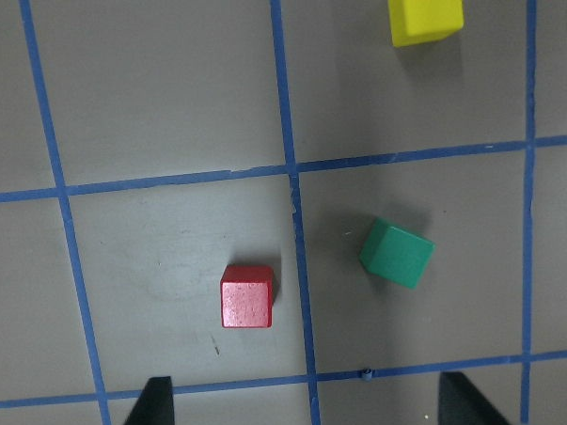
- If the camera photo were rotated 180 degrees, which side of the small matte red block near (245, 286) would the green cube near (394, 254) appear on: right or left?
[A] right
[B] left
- [B]
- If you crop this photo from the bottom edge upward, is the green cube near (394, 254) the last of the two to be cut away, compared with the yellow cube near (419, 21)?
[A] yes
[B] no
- [B]
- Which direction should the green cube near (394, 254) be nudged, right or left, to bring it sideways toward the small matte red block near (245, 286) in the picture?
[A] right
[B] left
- [B]
